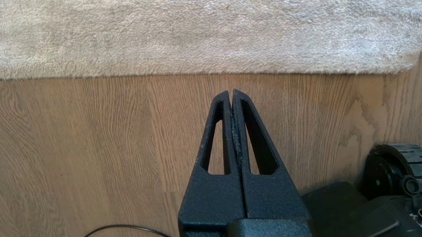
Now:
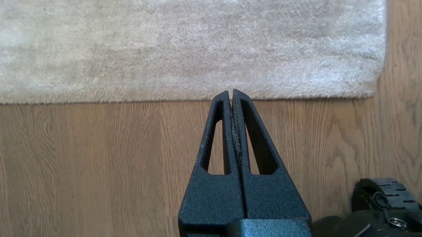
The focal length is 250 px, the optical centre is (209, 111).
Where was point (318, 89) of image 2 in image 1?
[345, 63]
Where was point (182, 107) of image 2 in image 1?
[173, 82]
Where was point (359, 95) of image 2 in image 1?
[396, 71]
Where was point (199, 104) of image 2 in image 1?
[195, 78]
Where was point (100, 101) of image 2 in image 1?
[72, 76]
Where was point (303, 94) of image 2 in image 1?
[325, 69]
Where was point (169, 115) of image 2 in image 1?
[158, 92]
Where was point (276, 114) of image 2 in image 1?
[288, 89]
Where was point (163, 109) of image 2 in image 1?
[151, 84]
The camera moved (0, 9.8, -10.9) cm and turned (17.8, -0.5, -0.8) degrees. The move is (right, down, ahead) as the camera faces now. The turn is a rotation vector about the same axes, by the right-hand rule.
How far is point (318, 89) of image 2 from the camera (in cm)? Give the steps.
In image 1: (345, 63)
Lens distortion: small
Without the rotation = (345, 63) rotated by (-17.8, 0.5, 0.8) degrees = (347, 143)
Parallax in y = 143 - 89 = 54 px
Pixels from centre = 143 - 111 = 32 px
Depth = (focal length × move down - pixels from centre × move ahead) / parallax = (250 × 9.8 - 32 × (-10.9)) / 54 = (2450 - (-348.8)) / 54 = 2798.8 / 54 = 51.8 cm
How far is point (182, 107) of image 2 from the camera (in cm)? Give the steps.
In image 1: (173, 82)
Lens distortion: small
Without the rotation = (173, 82) rotated by (-17.8, 0.5, 0.8) degrees = (175, 160)
Parallax in y = 160 - 107 = 53 px
Pixels from centre = 160 - 111 = 49 px
Depth = (focal length × move down - pixels from centre × move ahead) / parallax = (250 × 9.8 - 49 × (-10.9)) / 53 = (2450 - (-534.1)) / 53 = 2984.1 / 53 = 56.3 cm
